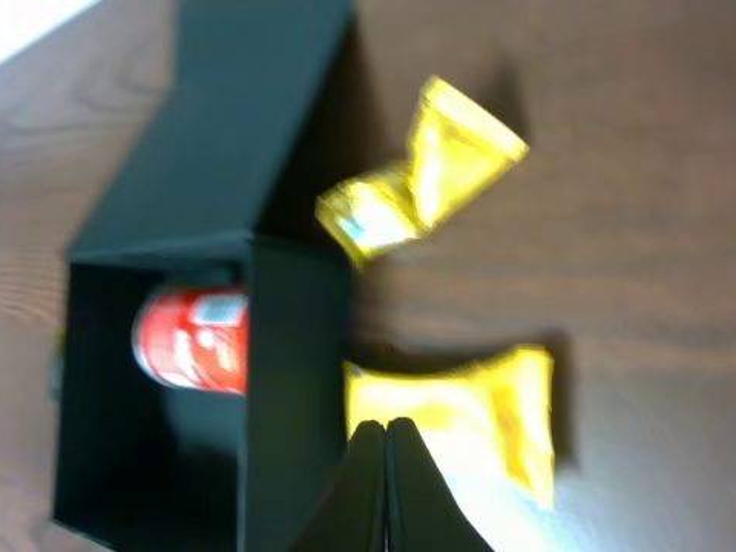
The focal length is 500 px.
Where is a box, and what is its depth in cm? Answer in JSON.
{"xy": [193, 468], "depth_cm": 37.3}
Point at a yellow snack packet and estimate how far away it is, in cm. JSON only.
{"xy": [381, 209], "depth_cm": 25.8}
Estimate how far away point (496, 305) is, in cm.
25.3
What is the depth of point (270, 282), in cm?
25.0
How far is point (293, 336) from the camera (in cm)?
26.0
